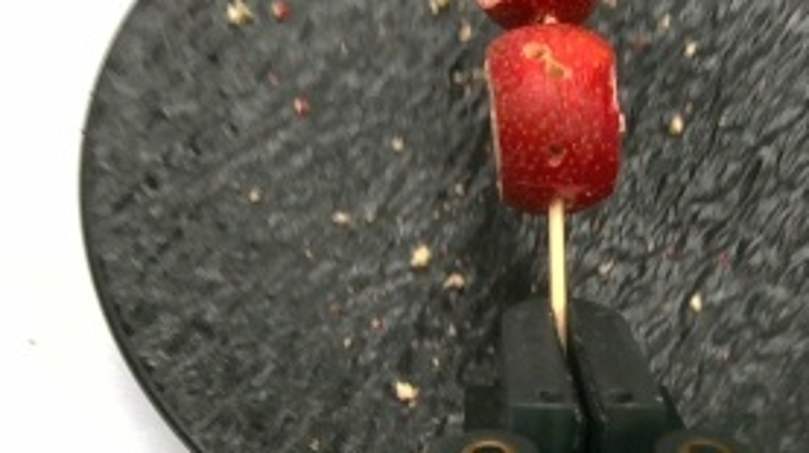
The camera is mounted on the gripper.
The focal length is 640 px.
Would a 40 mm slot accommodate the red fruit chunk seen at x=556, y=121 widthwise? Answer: yes
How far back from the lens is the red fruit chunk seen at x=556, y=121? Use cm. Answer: 9.3 cm
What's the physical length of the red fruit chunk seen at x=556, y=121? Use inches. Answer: 1.1 in
